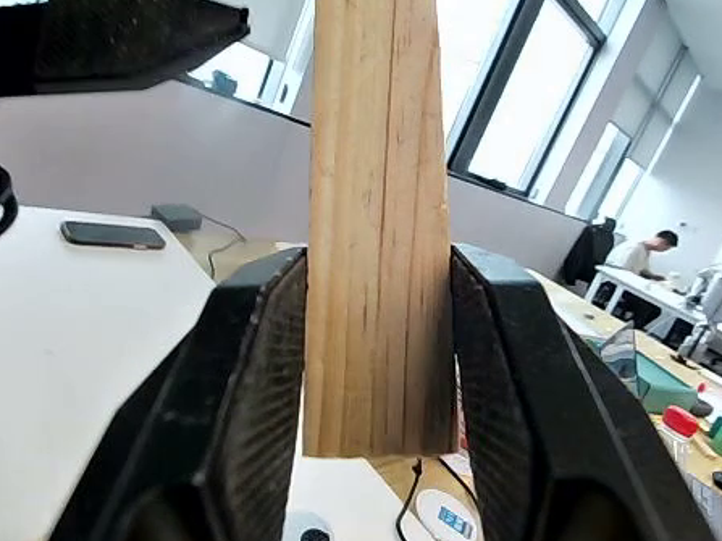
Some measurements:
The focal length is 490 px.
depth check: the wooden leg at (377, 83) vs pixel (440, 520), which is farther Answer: Pixel (440, 520)
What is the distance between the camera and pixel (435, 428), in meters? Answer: Around 0.095 m
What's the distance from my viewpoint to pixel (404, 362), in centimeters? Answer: Around 9.5 cm
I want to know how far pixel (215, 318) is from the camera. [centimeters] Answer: Around 6.8 cm
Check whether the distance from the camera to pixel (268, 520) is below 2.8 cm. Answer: No
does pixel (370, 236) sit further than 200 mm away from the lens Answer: No
